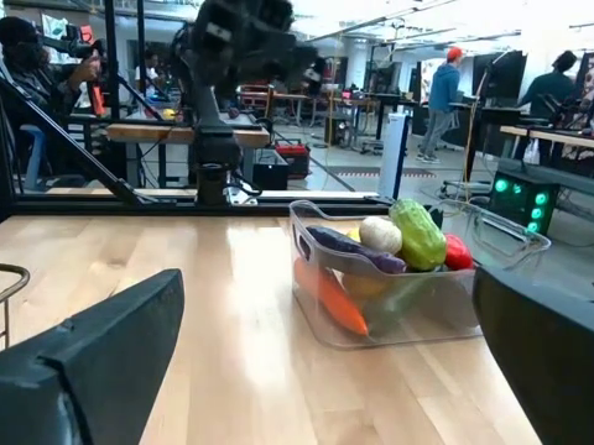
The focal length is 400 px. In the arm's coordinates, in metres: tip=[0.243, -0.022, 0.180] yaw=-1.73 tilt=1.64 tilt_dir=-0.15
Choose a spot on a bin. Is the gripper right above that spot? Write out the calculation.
Bin: at (514, 237)
Going straight down, the gripper lands: below the picture
Error right in the picture ≈ 0.262 m
Error up in the picture ≈ 0.342 m
Picture right, in the arm's axes = (cos(yaw), sin(yaw)) = (cos(-1.73), sin(-1.73)) = (-0.159, -0.987)
Picture up, in the arm's axes = (-sin(yaw), cos(yaw)) = (0.987, -0.159)
Move = error right × picture right + error up × picture up = 0.262 × (-0.159, -0.987) + 0.342 × (0.987, -0.159) = (0.296, -0.313) m
Target = tip + move = (0.243, -0.022) + (0.296, -0.313) = (0.539, -0.335) m
Distance to move = √(0.296² + (-0.313)²) = 0.431 m
Lined up (within 0.02 m)? 0.431 ≥ 0.02, so no
